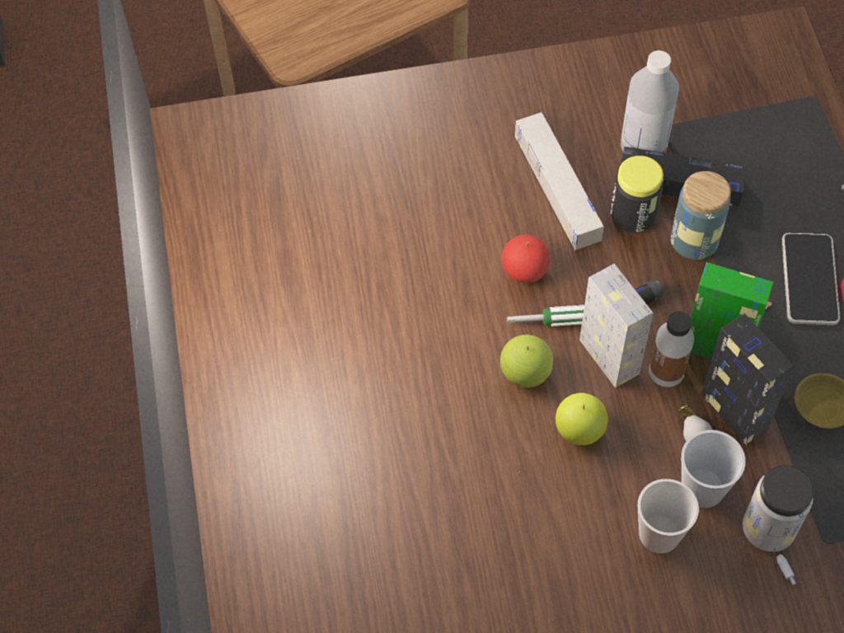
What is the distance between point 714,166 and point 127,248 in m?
0.850

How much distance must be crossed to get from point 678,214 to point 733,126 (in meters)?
0.246

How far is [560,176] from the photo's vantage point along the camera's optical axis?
2.147m

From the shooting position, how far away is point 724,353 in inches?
74.38

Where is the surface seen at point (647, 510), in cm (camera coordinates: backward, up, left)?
(-190.5, -24.2, -28.1)

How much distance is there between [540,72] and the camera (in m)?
2.289

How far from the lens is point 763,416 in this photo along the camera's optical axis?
1925 millimetres

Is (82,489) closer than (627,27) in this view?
Yes

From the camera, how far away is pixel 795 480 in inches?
71.54

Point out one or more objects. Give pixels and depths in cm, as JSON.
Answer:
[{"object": "bottle", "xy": [672, 350], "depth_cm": 194.1}]

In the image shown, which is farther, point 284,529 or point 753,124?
point 753,124

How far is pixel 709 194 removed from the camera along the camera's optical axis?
2018 millimetres

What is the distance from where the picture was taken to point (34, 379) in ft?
10.188

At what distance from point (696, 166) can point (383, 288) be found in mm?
475

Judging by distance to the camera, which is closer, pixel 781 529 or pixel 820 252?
pixel 781 529

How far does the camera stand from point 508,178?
219.4 centimetres

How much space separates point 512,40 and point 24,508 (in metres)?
1.513

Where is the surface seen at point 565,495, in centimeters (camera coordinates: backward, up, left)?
(-194.9, -22.9, -18.3)
